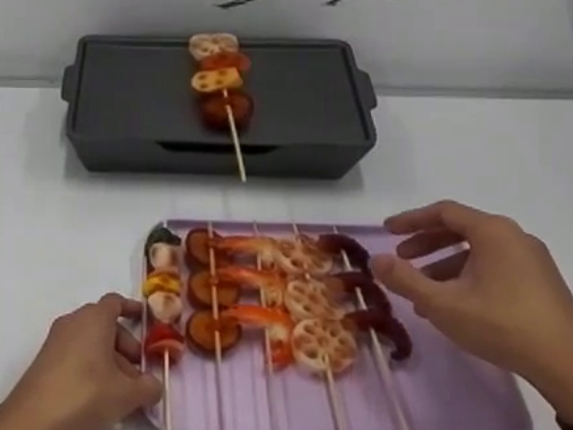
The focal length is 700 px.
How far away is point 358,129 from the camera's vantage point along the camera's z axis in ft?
2.445

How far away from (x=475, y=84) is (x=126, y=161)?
472mm

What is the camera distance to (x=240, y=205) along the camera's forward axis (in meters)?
0.744

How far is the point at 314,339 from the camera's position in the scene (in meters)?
0.633

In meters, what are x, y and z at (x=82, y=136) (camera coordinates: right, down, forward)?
(-0.200, -0.078, 0.678)

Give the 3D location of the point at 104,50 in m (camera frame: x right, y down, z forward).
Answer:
(-0.200, -0.186, 0.762)

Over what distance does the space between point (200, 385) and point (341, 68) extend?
0.394 meters

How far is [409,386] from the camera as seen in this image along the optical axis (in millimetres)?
643

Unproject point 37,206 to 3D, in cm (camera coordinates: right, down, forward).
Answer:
(-25.2, -0.6, 68.8)

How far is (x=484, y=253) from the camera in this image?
530mm

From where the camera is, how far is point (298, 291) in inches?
25.94

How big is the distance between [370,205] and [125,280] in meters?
0.271

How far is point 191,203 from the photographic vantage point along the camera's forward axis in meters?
0.735

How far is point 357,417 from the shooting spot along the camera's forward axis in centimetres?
61.3

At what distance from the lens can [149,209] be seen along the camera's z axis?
71.9 centimetres
